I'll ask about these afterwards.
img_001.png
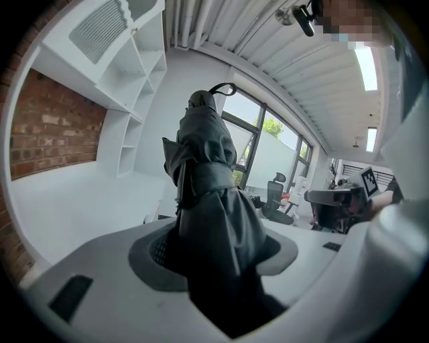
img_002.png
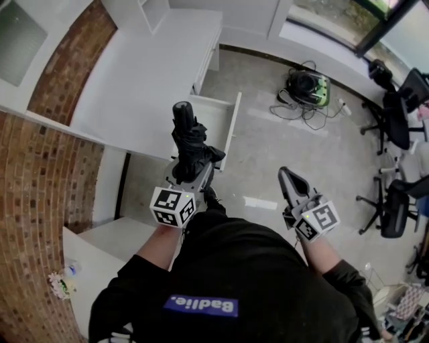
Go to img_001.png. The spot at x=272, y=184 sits 6.3 feet from the camera.
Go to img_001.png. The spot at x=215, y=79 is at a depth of 4.0 feet.
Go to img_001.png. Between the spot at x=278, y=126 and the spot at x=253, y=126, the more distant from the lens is the spot at x=278, y=126.
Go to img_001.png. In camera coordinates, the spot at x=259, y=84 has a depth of 4.7 feet.
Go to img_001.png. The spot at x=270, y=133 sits 7.0 feet from the camera.
